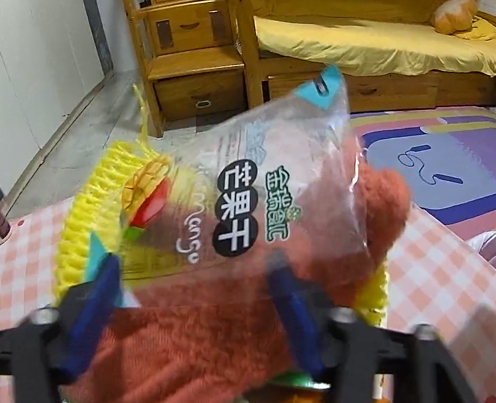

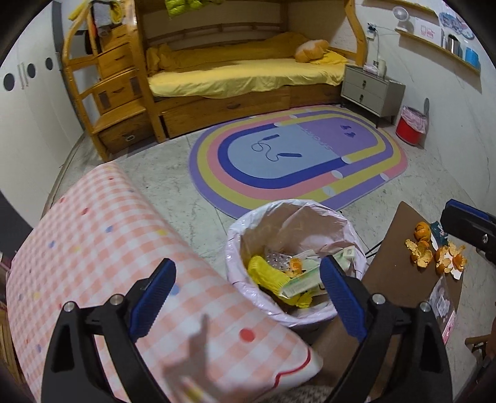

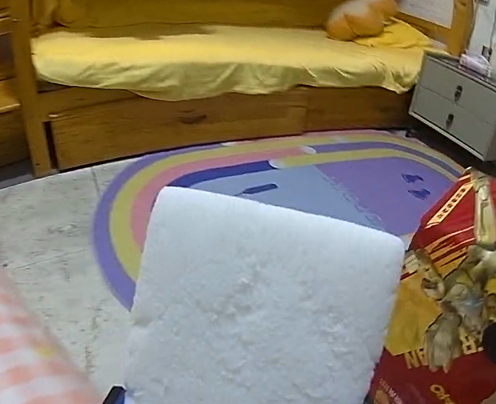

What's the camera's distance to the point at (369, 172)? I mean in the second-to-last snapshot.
86.8 cm.
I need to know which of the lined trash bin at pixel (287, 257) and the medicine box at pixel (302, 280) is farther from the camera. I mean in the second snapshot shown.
The lined trash bin.
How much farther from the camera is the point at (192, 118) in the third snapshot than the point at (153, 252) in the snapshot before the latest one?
114.7 cm.
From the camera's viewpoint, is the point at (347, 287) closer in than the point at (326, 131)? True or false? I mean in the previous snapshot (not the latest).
True.
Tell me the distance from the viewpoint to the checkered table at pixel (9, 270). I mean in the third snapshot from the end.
21.5 cm.
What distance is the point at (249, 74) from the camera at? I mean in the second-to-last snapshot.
103.0 cm.
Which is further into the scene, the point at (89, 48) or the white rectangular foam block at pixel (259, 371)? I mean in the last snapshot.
The point at (89, 48).
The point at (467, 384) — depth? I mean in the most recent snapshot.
15.5 cm.
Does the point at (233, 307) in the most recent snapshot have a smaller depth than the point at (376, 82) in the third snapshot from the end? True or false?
True.
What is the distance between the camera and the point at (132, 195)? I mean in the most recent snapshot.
112.6 cm.
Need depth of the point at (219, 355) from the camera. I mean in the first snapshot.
11.8 cm.
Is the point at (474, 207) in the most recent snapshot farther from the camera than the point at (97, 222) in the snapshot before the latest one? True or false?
False.
